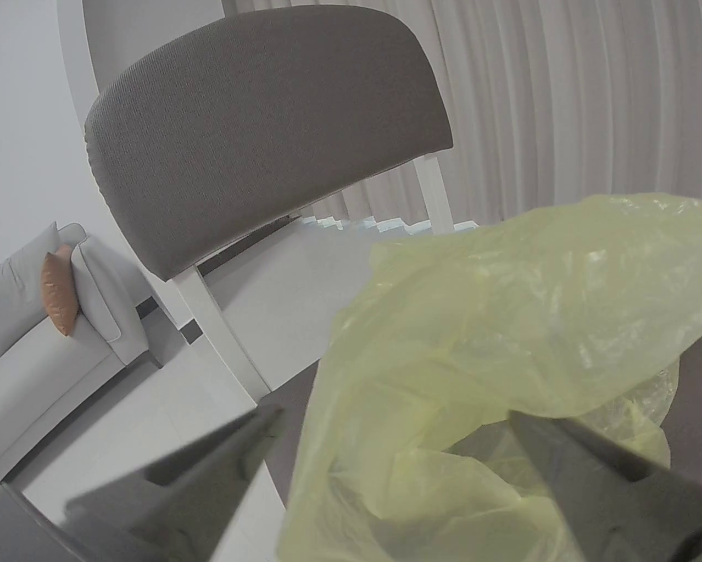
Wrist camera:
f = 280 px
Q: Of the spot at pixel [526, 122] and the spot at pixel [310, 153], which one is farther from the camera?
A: spot at pixel [526, 122]
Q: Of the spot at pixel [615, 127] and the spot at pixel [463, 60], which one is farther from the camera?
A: spot at pixel [463, 60]
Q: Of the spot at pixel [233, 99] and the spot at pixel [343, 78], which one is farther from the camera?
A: spot at pixel [343, 78]
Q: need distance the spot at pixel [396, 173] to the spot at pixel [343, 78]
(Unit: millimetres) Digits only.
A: 1335
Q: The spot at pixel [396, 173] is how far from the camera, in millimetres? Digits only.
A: 1497
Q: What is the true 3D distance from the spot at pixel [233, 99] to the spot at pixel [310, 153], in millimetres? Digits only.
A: 83
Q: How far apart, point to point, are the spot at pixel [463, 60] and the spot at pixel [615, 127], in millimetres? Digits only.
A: 673
